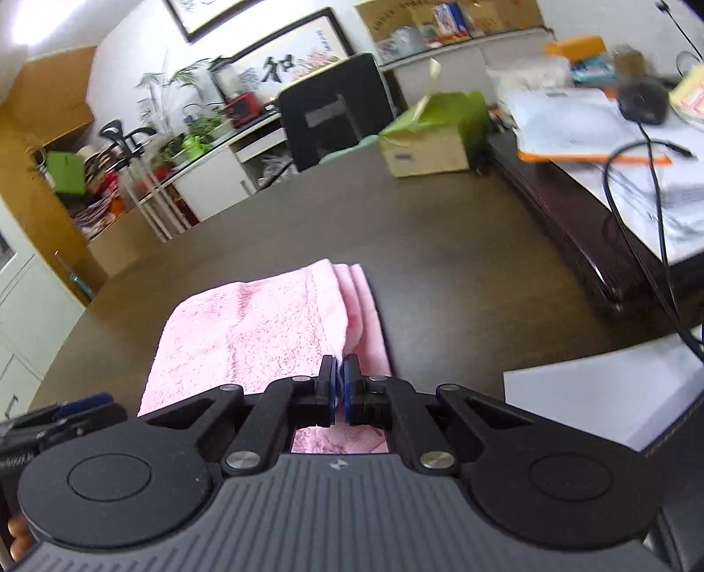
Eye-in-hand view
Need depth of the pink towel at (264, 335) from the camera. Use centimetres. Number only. 18.8
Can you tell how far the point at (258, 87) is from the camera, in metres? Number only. 1.672
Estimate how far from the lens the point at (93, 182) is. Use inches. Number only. 67.3
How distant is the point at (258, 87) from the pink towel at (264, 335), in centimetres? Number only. 199.3
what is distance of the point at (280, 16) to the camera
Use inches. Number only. 54.8
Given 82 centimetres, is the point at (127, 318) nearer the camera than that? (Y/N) Y.
